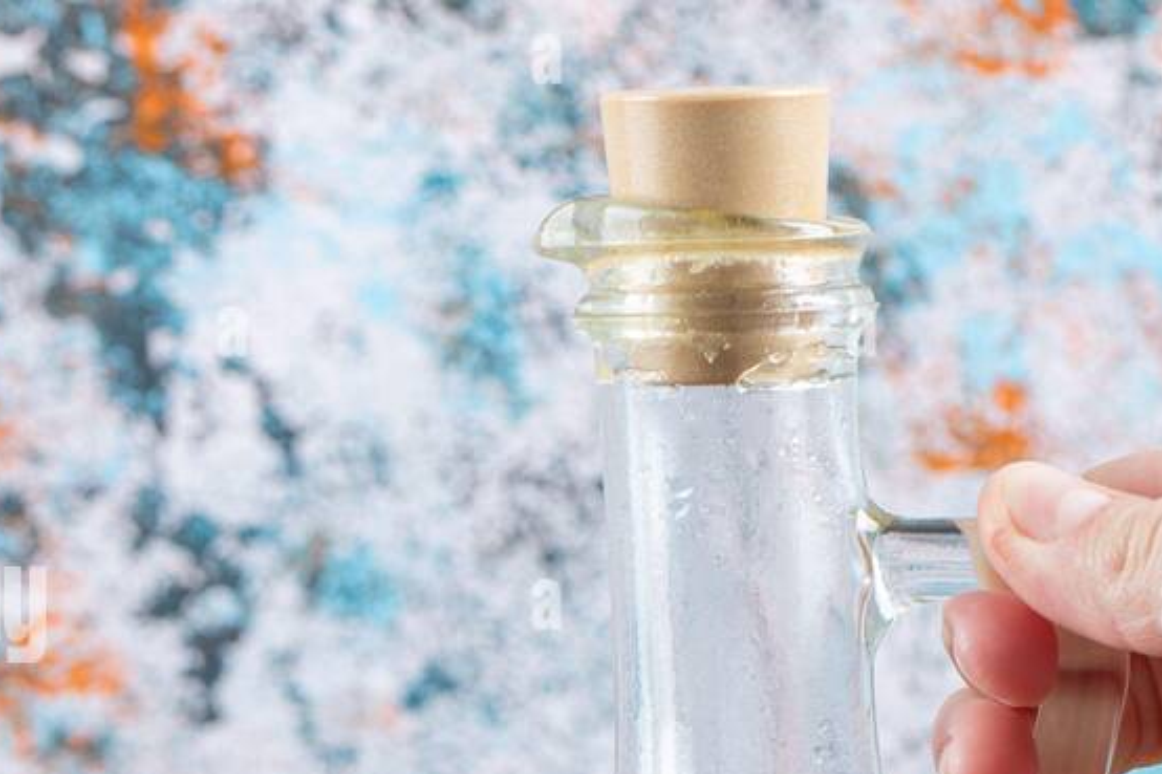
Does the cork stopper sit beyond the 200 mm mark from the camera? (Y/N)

Y

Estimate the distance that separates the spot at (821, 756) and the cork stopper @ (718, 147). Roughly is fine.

~70 mm

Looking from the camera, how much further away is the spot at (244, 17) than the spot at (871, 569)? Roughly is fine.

~196 mm

